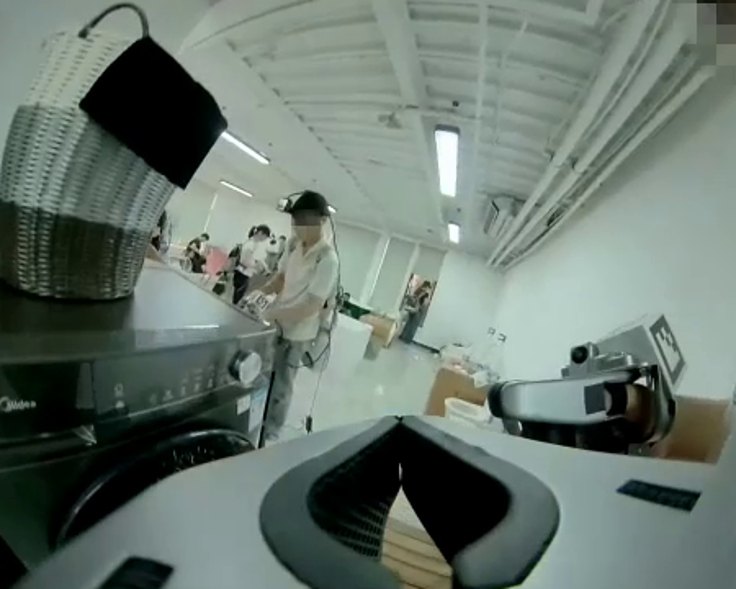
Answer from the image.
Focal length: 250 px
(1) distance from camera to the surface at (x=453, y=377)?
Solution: Approximately 244 cm
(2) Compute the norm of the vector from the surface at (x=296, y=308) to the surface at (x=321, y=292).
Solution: Approximately 16 cm
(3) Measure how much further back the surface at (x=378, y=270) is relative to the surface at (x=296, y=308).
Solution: Approximately 364 cm
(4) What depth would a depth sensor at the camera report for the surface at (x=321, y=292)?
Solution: Approximately 135 cm
